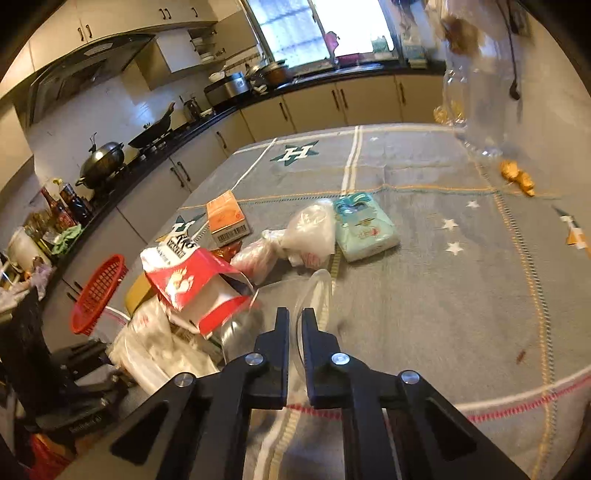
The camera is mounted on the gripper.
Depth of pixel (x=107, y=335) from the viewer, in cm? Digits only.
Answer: 23.6
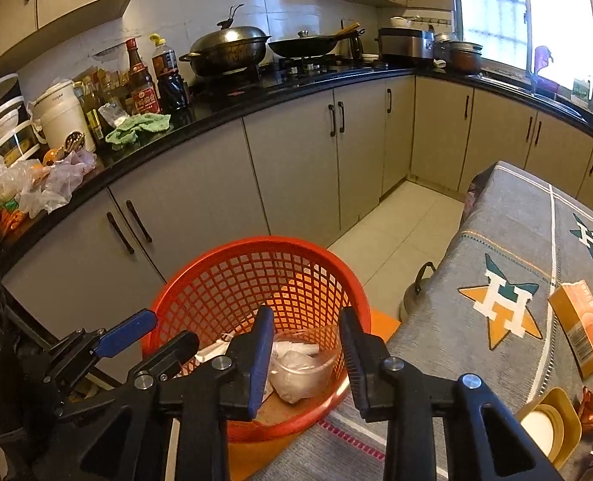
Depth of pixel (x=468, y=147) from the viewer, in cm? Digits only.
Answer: 117.8
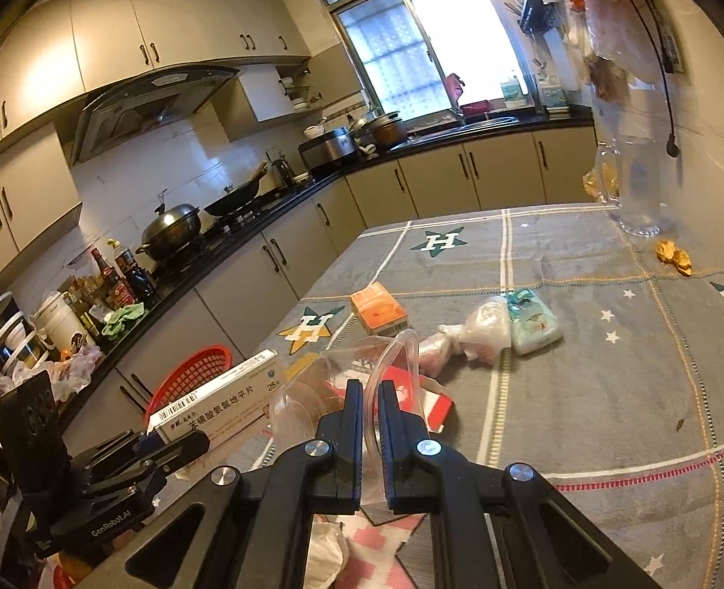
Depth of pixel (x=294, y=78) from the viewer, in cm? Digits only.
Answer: 182.5
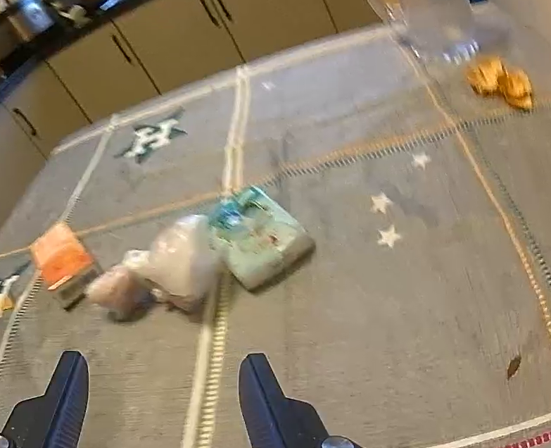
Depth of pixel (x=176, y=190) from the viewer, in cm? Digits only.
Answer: 40.7
